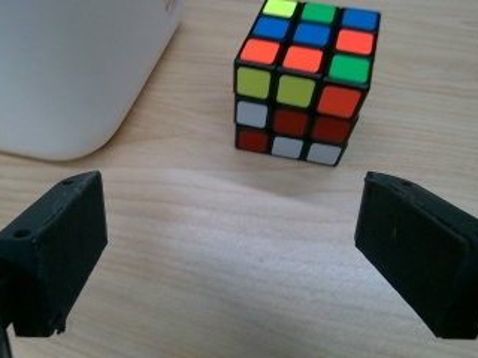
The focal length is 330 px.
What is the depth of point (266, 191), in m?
0.168
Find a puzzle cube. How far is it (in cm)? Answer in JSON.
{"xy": [303, 58], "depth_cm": 13.6}
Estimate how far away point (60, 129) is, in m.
0.158
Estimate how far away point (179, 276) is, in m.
0.146
